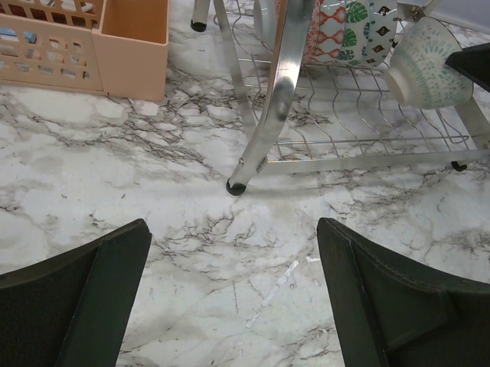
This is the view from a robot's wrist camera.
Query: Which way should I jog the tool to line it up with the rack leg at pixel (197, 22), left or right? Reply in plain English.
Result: Easy: left.
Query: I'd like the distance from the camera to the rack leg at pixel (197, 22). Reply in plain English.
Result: I'd say 43.3 centimeters.
